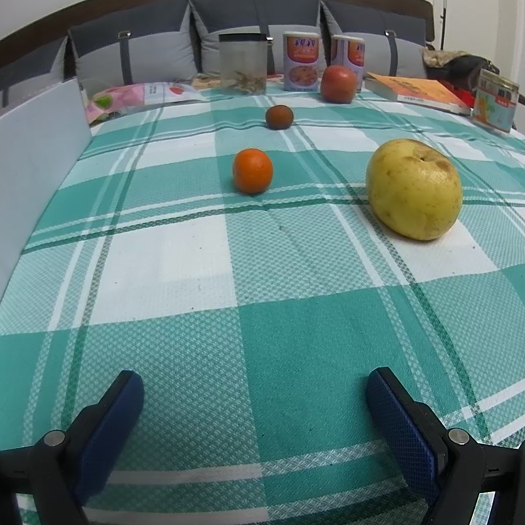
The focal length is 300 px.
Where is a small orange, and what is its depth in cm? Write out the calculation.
Position in the image: (251, 171)
Edges: (232, 171), (273, 171)
Size in the image = 273 − 232 = 41 px
Physical size ≈ 2.8 cm
Distance from the camera = focal length × physical size / size in the image = 300 × 2.8 / 41 = 20.5 cm
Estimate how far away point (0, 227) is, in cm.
15.5
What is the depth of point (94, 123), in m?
0.404
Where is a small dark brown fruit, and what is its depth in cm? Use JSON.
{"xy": [278, 116], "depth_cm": 29.0}
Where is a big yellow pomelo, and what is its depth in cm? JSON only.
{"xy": [414, 189], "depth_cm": 14.4}
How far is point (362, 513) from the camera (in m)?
0.078
